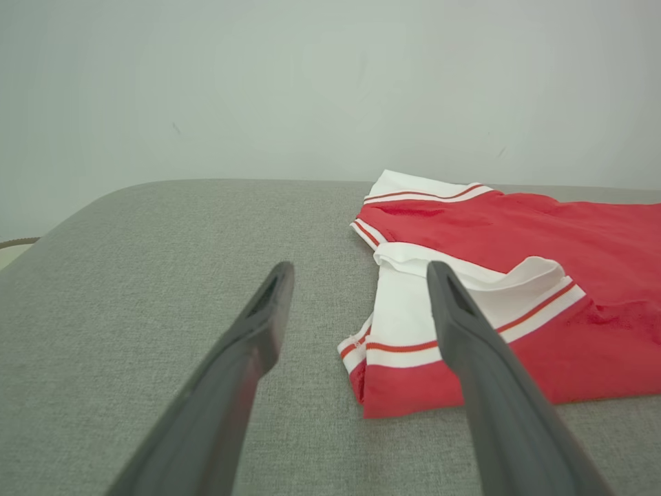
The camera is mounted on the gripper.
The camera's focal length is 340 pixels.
closer: the spot at (107,79) or the spot at (438,210): The spot at (438,210).
nearer of the spot at (98,420) and the spot at (641,202): The spot at (98,420).
estimated depth of the spot at (246,32): 19.9 inches.
the spot at (589,174) distance to camera: 23.8 inches.
distance camera to the spot at (658,182): 23.9 inches.
spatial distance the spot at (98,420) to the spot at (589,174): 30.9 inches.
